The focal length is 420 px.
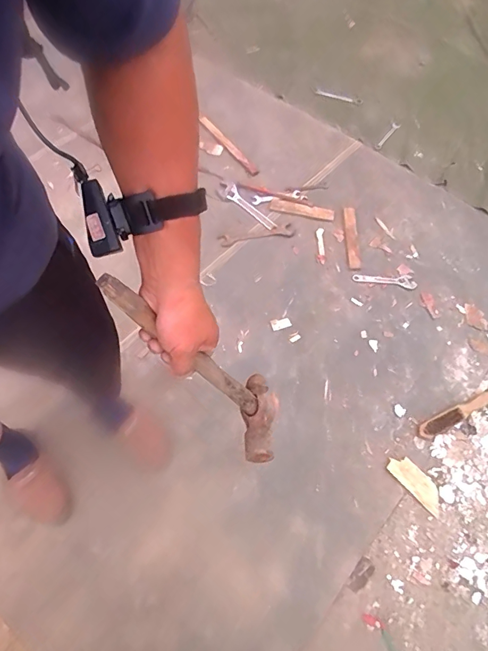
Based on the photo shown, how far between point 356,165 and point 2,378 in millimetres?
1353

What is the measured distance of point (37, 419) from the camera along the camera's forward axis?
102.9 cm

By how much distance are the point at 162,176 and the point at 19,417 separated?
87.5cm

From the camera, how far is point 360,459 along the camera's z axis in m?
1.051

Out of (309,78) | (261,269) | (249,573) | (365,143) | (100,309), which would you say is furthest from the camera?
(309,78)

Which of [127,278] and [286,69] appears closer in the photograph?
[127,278]

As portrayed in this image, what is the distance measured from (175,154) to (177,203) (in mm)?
47

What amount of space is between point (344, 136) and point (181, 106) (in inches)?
58.22

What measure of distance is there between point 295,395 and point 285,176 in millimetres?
883

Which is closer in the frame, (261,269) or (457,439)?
(457,439)

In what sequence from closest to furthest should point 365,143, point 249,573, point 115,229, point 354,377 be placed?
1. point 115,229
2. point 249,573
3. point 354,377
4. point 365,143

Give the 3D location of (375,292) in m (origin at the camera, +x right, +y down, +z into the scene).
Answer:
(0.400, -0.101, 1.293)

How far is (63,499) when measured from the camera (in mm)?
991

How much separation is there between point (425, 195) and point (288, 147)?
529mm

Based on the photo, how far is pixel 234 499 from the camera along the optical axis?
97.3 cm

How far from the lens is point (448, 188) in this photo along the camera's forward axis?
1544 mm

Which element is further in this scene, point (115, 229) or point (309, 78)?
point (309, 78)

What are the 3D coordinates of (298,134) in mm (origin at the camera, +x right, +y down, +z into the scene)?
(205, -716, 1592)

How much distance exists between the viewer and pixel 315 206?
1450mm

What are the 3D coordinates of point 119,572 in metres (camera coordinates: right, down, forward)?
(-0.274, 0.541, 0.929)

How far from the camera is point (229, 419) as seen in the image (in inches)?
43.15

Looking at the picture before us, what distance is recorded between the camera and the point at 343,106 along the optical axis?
5.704ft

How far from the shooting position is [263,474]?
1.017m
